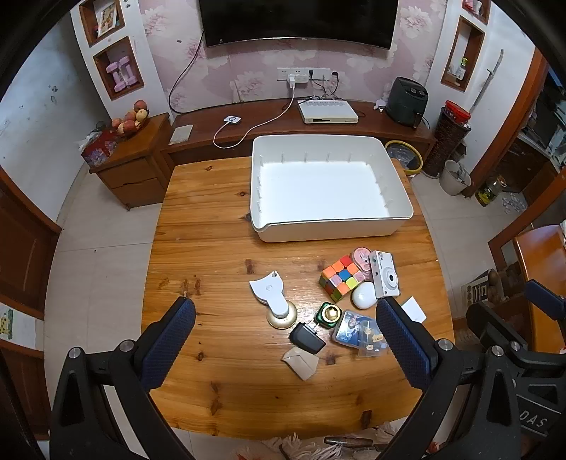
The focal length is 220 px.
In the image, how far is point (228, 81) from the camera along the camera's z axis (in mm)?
1017

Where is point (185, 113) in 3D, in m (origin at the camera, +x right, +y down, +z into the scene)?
(-0.647, -0.813, 1.155)

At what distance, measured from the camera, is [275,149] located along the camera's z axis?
0.471 metres

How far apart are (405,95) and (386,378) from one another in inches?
51.94

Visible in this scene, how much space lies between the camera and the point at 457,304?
2.971 ft

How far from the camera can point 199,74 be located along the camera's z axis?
93.3 cm

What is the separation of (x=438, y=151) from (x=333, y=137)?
121.5 cm

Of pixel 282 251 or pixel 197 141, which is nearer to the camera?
pixel 282 251

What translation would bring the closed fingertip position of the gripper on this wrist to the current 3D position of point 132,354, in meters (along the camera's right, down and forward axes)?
(-0.058, 0.010, -0.072)

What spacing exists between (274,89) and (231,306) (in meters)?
1.265

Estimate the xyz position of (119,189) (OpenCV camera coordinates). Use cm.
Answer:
(-100.4, -29.1, 103.1)

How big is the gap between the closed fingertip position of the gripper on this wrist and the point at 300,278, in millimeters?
253

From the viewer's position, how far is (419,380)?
0.058m

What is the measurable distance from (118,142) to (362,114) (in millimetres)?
1448

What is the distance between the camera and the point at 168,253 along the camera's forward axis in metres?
0.400

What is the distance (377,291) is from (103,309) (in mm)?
1400

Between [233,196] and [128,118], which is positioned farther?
[128,118]

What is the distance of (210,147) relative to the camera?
1039 mm

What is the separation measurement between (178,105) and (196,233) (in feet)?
3.904

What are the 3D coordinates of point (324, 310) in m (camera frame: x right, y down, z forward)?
(0.063, 0.114, 0.317)

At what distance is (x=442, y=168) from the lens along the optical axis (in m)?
1.240

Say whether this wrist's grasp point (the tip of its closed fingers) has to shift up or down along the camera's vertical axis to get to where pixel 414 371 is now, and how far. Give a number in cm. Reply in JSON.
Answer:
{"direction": "down", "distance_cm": 1.9}

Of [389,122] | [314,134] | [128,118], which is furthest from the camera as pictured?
[389,122]

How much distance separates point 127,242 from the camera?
1.111 metres

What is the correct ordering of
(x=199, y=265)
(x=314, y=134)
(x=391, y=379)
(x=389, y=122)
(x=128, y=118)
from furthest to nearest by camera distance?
(x=389, y=122)
(x=128, y=118)
(x=314, y=134)
(x=199, y=265)
(x=391, y=379)

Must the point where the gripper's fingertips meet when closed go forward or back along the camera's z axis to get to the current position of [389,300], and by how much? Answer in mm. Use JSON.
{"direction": "back", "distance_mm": 35}

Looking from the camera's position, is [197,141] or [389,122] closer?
[197,141]
